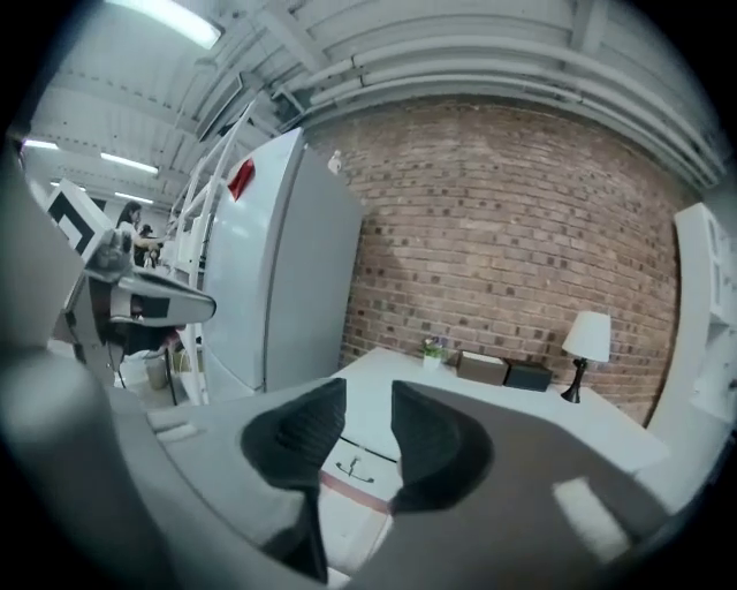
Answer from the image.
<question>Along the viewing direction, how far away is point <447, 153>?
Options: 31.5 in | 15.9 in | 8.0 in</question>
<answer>31.5 in</answer>
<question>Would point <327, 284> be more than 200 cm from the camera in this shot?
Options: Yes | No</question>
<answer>No</answer>
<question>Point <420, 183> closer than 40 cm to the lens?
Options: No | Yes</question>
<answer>No</answer>
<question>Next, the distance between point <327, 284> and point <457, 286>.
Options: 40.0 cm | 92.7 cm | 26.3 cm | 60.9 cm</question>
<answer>60.9 cm</answer>
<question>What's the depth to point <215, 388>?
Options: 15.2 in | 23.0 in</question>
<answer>23.0 in</answer>
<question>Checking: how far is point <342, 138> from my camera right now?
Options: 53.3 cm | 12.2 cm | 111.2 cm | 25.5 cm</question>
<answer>111.2 cm</answer>
